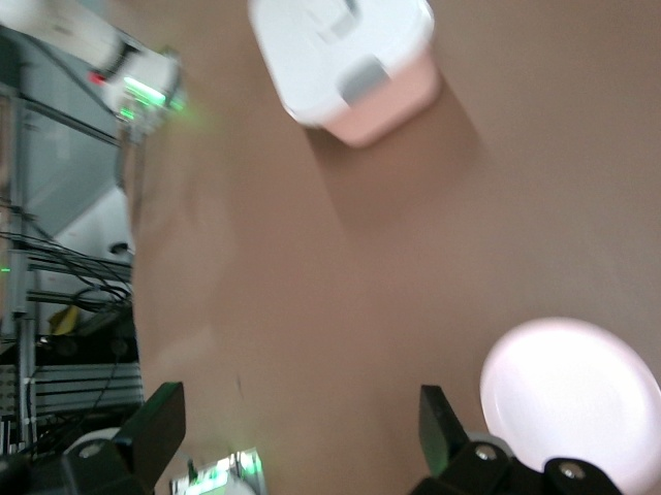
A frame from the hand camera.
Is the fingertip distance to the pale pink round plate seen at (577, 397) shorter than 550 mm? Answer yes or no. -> Yes
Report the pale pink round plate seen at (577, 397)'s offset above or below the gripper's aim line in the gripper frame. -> 147 mm down
